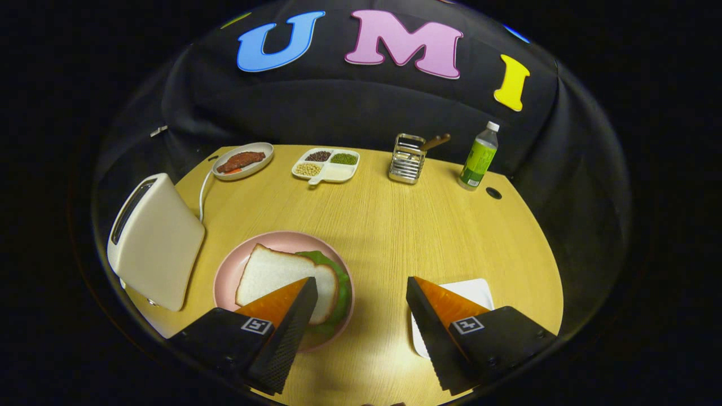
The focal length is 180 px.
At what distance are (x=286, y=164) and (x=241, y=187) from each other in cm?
14.7

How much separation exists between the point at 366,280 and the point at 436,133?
1.909 ft

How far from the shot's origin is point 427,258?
0.939 feet

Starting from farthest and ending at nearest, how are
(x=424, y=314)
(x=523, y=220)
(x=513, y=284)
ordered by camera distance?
(x=523, y=220) → (x=513, y=284) → (x=424, y=314)

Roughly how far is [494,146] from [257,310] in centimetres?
52.8

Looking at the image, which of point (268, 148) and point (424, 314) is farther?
point (268, 148)

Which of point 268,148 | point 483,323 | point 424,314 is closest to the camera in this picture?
point 483,323

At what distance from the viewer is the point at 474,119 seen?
0.502 meters

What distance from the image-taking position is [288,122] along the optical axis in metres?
0.541

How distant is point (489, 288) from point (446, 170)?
1.327 feet

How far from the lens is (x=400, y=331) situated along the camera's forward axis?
0.195m

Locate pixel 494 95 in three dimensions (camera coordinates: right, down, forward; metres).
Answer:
(0.458, -0.473, 0.404)

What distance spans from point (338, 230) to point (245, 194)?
25.7cm

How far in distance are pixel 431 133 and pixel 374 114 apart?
211mm

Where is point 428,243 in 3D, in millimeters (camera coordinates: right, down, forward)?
(111, 66, 310)

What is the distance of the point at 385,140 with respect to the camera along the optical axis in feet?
1.956

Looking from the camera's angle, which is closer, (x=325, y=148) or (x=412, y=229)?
(x=412, y=229)

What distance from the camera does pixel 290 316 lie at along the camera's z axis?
3.39 inches

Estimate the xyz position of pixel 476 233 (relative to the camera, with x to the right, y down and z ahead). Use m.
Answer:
(0.229, 0.055, 0.332)

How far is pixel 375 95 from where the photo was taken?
471mm

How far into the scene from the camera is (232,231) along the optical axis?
0.955 ft

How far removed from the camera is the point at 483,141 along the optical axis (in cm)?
35.5

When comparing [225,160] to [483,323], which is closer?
[483,323]
